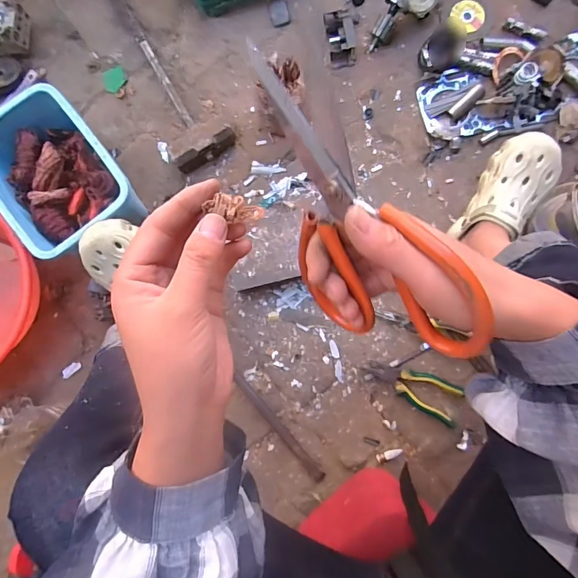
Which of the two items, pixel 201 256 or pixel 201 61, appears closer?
pixel 201 256

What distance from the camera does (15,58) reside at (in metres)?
0.83

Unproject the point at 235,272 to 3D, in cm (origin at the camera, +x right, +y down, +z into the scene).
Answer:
(-9.8, -2.9, 75.4)

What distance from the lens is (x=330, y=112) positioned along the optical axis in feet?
2.60

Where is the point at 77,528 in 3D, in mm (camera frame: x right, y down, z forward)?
(-151, 172, 295)

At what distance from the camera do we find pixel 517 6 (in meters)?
0.76

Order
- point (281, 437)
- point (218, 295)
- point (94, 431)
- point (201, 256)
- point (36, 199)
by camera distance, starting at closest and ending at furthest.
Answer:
point (201, 256)
point (218, 295)
point (94, 431)
point (36, 199)
point (281, 437)

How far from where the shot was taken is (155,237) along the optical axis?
0.24 m

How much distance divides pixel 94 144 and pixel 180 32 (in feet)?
1.13

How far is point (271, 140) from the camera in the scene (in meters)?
0.80

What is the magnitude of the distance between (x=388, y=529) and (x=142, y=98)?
0.86 m

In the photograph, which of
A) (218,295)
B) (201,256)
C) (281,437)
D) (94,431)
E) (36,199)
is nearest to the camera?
(201,256)

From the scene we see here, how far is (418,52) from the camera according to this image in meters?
0.77

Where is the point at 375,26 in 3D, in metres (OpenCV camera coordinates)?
(0.155, -0.470, 0.751)

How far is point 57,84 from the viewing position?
82.3cm

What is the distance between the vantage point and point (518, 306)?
0.23 m

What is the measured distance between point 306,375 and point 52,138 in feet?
2.07

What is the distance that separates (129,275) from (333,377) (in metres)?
0.60

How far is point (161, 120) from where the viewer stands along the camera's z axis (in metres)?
0.81

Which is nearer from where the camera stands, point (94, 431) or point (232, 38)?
point (94, 431)

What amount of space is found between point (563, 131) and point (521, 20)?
0.21 metres

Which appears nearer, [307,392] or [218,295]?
[218,295]

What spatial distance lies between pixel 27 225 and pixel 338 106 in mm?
591
